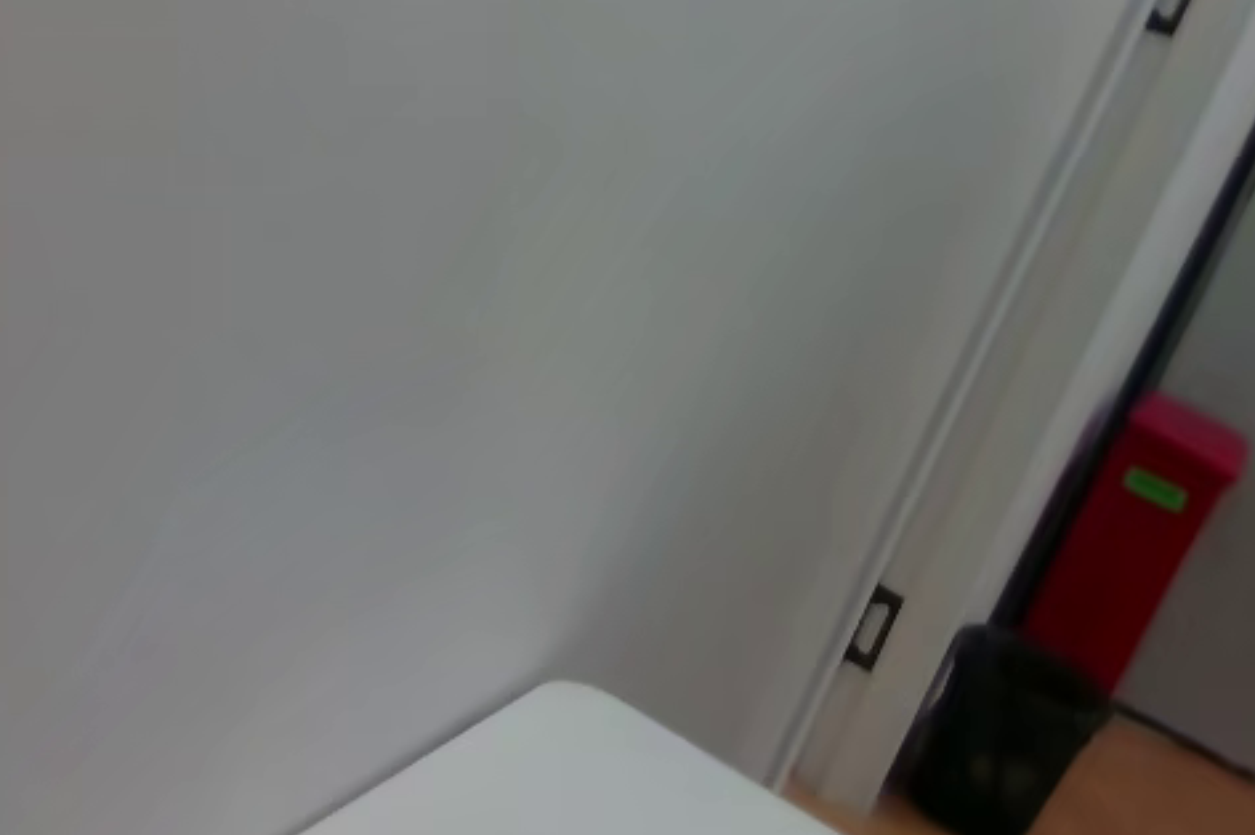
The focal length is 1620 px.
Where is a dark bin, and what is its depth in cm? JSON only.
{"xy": [998, 732], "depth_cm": 242.6}
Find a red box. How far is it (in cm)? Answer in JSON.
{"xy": [1139, 538], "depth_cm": 269.0}
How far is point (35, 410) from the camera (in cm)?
35.7
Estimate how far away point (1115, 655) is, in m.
2.741
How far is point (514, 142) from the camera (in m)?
0.496
